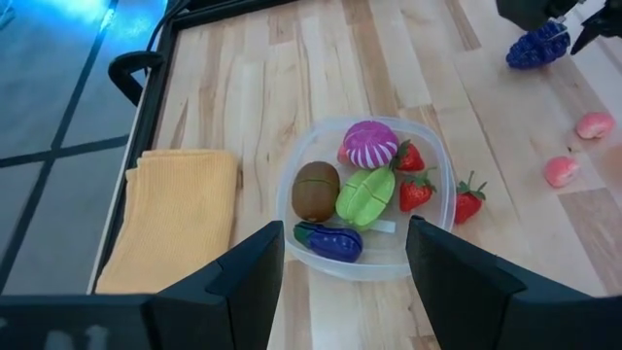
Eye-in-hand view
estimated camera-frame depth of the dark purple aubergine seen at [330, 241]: 0.30 metres
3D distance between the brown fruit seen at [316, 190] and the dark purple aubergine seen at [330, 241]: 0.05 metres
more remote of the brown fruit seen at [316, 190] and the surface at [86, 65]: the surface at [86, 65]
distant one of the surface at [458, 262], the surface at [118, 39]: the surface at [118, 39]
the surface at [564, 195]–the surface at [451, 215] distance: 0.13 metres
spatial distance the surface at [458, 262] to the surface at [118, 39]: 2.87 metres
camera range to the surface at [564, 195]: 0.32 metres
